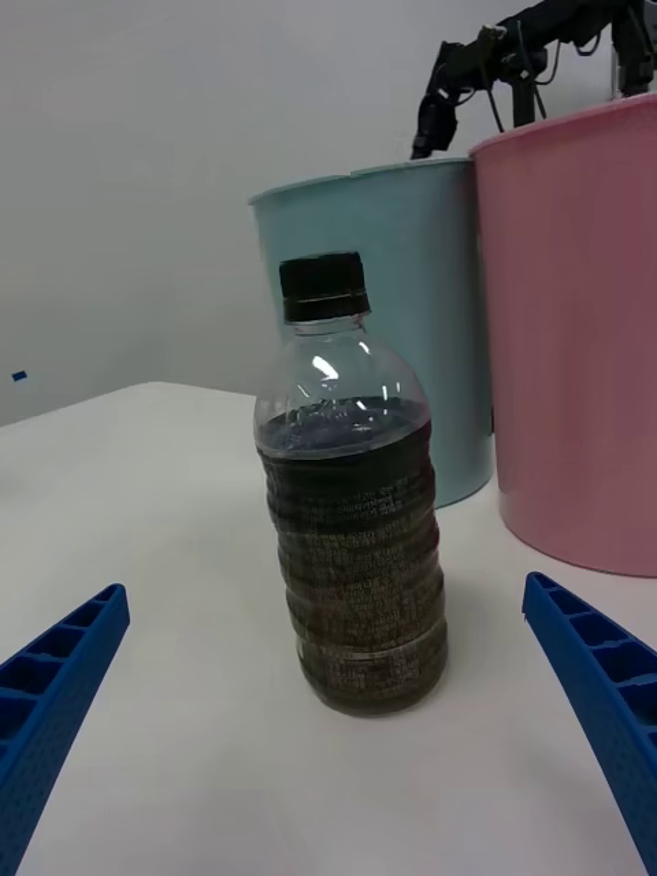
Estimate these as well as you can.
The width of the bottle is 0.06 meters.
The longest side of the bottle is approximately 0.18 meters.
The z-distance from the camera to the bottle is 0.18 meters.
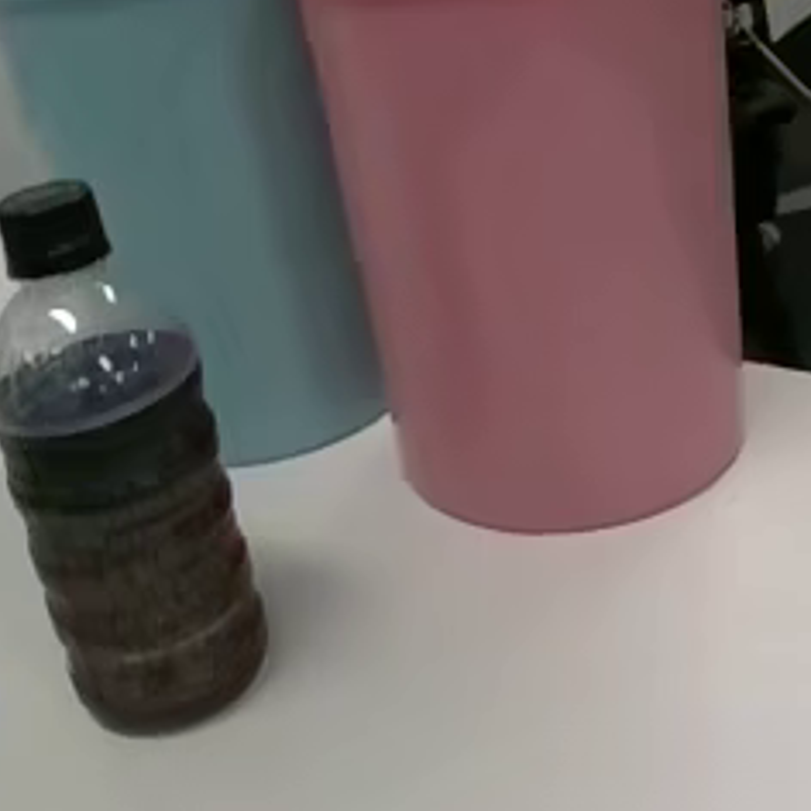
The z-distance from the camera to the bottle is 0.40 meters.
